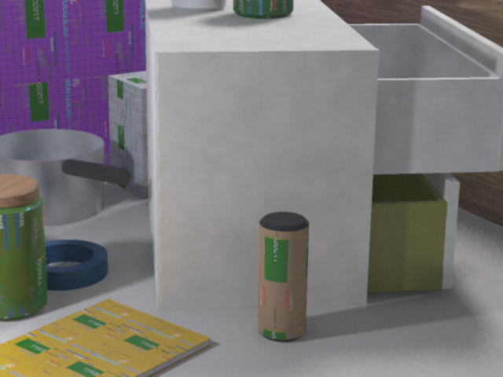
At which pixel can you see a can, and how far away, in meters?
[283, 276], 1.163 meters

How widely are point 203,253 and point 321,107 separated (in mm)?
211

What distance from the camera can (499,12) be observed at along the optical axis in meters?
1.554

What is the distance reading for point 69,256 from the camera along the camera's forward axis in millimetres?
1401

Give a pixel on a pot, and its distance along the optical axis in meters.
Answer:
[64,174], 1.510 meters

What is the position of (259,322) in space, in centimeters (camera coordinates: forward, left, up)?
(119.7, -0.9, -14.6)

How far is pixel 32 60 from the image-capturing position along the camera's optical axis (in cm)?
202.4

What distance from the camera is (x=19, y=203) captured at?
3.923ft

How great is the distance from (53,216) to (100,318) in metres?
0.338

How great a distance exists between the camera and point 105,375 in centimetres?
109.5

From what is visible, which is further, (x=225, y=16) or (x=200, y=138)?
(x=225, y=16)

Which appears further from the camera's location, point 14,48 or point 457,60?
point 14,48

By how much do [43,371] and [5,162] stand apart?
476 mm

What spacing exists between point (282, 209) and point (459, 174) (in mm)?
529

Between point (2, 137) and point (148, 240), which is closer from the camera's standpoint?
point (148, 240)

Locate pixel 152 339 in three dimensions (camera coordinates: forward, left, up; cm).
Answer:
(117.2, 10.6, -16.1)

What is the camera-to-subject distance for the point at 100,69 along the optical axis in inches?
82.52

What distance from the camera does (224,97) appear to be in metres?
1.190

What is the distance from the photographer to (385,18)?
1.789 metres
